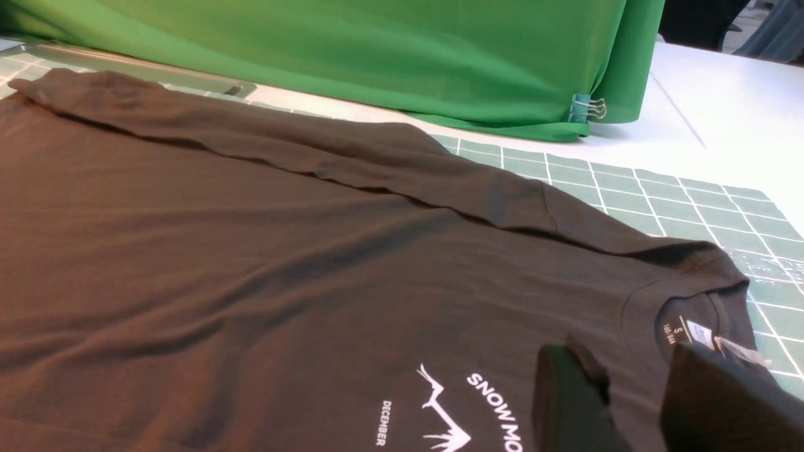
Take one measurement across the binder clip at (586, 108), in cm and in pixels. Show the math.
True span ≈ 4.5 cm
Edges: (570, 107), (607, 110)
Apparent span = √((607 − 570)² + (110 − 107)²) = 37 px
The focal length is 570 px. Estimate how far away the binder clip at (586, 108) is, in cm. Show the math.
Distance from the camera = focal length × true span ÷ apparent span = 570 × 4.5 ÷ 37 = 69.3 cm
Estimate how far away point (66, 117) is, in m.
0.548
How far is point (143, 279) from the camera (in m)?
0.365
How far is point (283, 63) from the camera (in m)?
0.696
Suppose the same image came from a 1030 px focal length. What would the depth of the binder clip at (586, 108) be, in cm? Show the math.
Distance from the camera = focal length × true span ÷ apparent span = 1030 × 4.5 ÷ 37 = 125.3 cm
